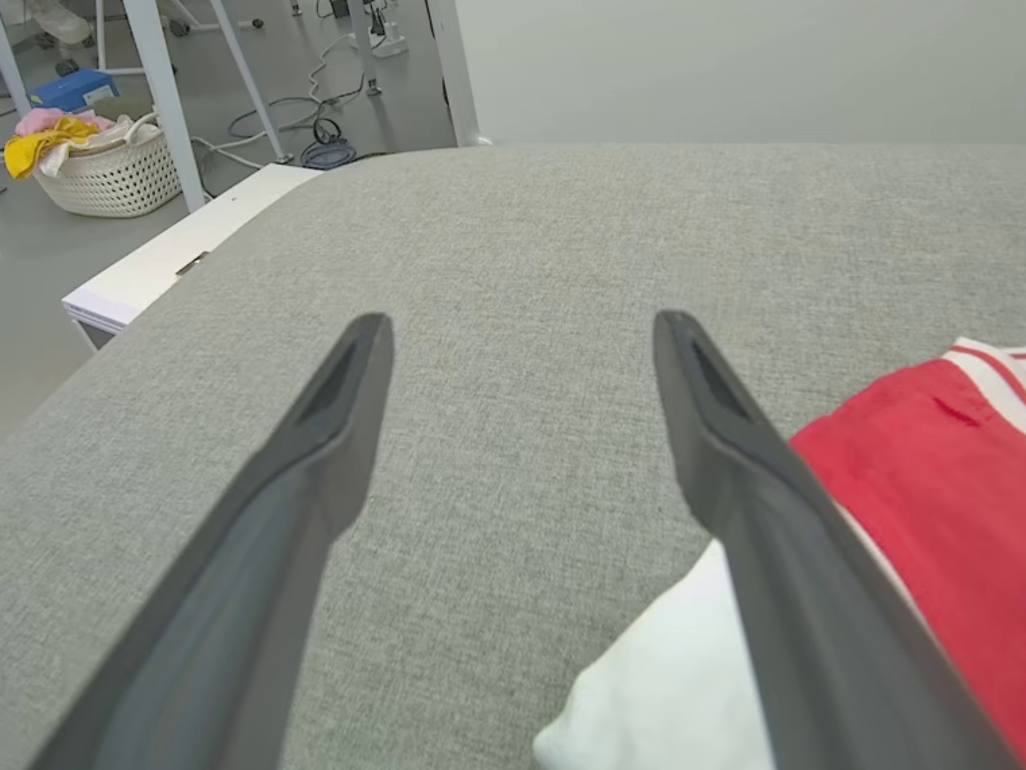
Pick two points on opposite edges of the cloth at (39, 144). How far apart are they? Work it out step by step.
Real span ≈ 16.5 cm
Edges: (7, 165), (79, 119)
Span in pixels = sqrt((79 - 7)^2 + (165 - 119)^2) = 85 px
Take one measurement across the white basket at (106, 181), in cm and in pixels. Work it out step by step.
Real span ≈ 12.6 cm
Edges: (99, 151), (115, 215)
Span in pixels = sqrt((115 - 99)^2 + (215 - 151)^2) = 66 px
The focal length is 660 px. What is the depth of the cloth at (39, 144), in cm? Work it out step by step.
Depth = focal length * real span / span in pixels = 660 * 16.5 / 85 = 128.1 cm
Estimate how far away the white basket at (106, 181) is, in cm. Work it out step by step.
Depth = focal length * real span / span in pixels = 660 * 12.6 / 66 = 126.0 cm
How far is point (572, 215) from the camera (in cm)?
32.2
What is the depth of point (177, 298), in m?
0.354
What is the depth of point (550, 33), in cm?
61.0
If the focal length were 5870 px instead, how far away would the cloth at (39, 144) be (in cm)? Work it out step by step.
Depth = focal length * real span / span in pixels = 5870 * 16.5 / 85 = 1139.5 cm
